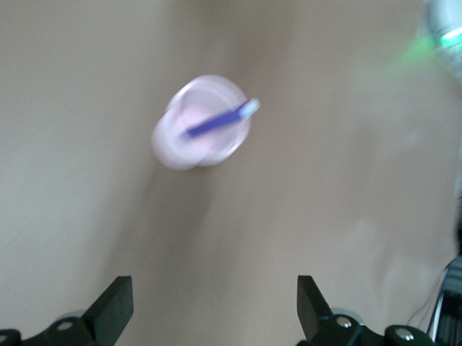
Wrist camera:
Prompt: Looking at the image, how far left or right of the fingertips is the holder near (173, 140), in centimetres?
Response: 6.5 centimeters left to line up with the holder.

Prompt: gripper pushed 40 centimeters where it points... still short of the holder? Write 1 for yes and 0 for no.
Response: 0

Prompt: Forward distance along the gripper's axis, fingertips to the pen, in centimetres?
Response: Approx. 18.5 centimeters.

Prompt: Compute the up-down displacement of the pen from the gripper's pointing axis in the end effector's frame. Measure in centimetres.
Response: Approximately 11.3 centimeters up.

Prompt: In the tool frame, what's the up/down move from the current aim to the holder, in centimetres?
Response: Looks like 9.0 centimeters up.

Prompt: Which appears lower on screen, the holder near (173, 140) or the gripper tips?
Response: The gripper tips are lower in the frame.

